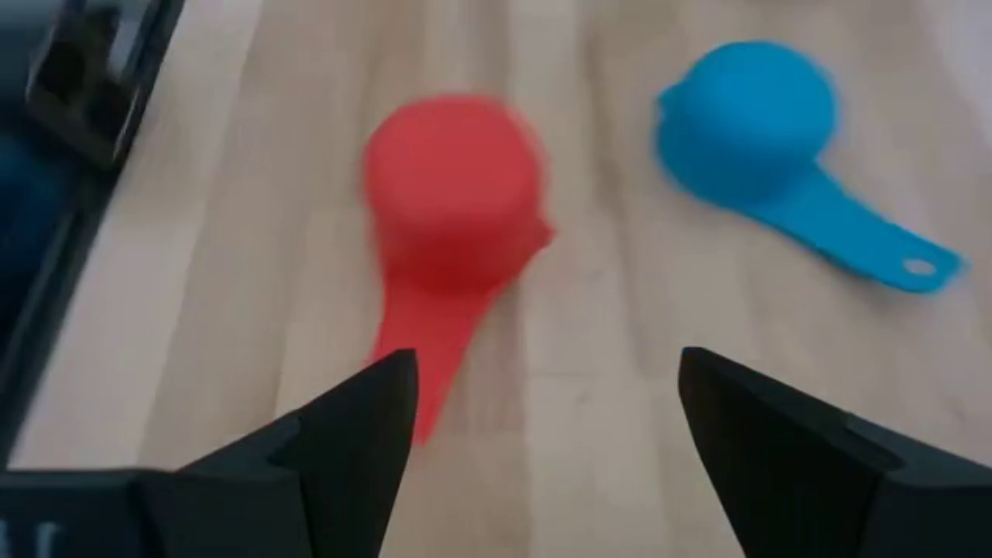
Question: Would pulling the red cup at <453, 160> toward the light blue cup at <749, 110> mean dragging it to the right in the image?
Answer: Yes.

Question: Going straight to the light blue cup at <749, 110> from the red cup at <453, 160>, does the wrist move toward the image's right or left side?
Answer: Right.

